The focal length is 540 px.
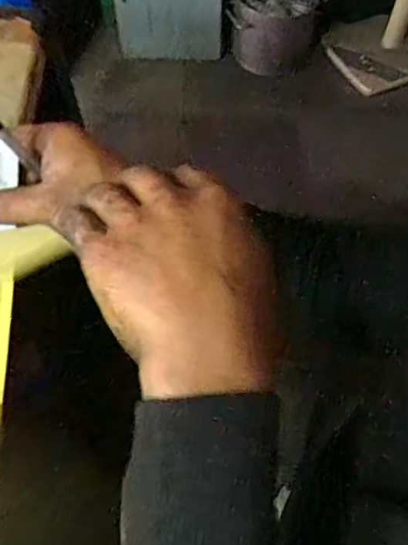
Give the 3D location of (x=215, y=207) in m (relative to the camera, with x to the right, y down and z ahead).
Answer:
(0.007, -0.034, 0.282)

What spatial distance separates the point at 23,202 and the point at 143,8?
1387mm

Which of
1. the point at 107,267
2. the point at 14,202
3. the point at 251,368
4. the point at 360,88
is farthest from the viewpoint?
the point at 360,88

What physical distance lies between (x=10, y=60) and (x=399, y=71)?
1419 millimetres

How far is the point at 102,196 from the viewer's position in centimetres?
30.1

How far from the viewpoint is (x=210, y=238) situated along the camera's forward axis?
270mm

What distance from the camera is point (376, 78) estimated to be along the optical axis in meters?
1.619

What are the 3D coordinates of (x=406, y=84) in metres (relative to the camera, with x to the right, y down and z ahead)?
(0.634, -0.585, 1.641)

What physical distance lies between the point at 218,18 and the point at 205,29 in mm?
53

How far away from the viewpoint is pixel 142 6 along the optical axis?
1.567m

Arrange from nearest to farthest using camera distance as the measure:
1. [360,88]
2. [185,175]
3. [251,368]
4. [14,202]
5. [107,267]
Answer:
[251,368] < [107,267] < [185,175] < [14,202] < [360,88]

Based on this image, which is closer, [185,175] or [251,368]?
[251,368]

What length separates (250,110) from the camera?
1.762 m

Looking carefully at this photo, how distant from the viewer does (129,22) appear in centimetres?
161.0

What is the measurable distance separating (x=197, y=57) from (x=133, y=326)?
5.212 ft

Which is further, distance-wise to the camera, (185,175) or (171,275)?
(185,175)

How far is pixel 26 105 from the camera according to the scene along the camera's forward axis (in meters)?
0.497

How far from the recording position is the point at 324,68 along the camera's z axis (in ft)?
5.348

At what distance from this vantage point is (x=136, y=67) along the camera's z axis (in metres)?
1.676

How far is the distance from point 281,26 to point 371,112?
41.1 cm

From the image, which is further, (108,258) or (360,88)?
(360,88)

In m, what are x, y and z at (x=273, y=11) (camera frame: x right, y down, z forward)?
(0.204, -0.758, 1.560)

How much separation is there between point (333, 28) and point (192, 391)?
63.23 inches
